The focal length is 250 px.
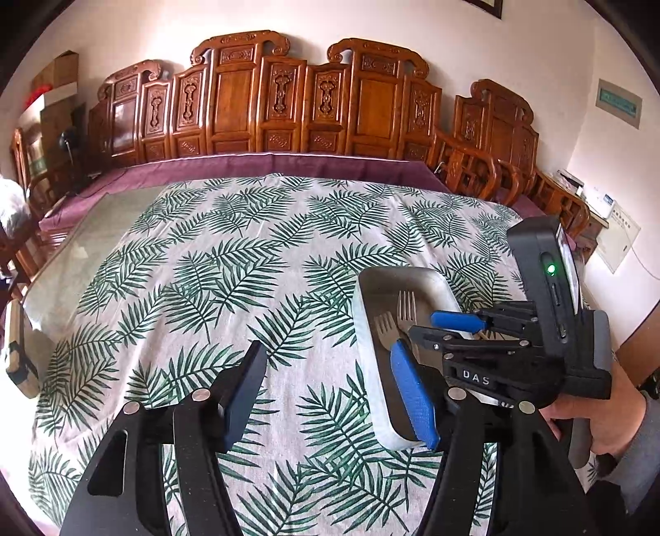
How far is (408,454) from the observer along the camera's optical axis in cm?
20.2

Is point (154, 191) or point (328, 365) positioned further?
point (154, 191)

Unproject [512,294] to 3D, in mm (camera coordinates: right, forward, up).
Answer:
(340, 385, -25)

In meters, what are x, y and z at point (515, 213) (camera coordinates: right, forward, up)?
(0.634, 0.675, 0.229)

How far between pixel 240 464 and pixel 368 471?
0.395 ft

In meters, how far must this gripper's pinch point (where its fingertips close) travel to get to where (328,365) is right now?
0.150

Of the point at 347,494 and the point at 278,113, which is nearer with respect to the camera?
the point at 347,494

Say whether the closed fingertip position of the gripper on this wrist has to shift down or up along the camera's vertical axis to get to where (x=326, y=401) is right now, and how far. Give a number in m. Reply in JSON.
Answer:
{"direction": "down", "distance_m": 0.089}

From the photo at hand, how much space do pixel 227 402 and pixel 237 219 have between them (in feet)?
1.425

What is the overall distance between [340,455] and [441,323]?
0.161 m

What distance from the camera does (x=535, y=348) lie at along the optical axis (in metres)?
0.115

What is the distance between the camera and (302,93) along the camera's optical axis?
967 mm

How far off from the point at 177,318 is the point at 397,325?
28.4 cm

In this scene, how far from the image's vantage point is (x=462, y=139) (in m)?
1.106

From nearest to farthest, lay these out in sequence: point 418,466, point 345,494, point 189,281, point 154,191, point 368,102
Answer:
point 345,494 < point 418,466 < point 189,281 < point 154,191 < point 368,102

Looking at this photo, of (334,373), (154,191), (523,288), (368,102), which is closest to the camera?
(334,373)

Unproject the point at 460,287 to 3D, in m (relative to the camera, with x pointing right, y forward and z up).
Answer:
(0.215, 0.380, -0.012)

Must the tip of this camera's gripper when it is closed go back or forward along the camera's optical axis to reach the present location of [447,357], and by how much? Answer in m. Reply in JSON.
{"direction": "forward", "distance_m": 0.022}

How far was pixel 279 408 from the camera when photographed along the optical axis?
0.748 ft

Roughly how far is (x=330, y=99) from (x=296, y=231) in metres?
0.960

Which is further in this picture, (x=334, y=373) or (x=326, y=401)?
(x=334, y=373)

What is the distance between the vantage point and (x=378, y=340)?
0.293m

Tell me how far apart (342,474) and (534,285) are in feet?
0.717

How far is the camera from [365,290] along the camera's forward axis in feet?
1.052

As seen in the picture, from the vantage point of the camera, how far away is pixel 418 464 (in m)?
0.193

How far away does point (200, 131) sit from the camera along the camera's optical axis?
0.999m

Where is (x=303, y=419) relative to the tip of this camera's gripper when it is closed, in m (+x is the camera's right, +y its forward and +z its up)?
(-0.026, 0.093, -0.102)
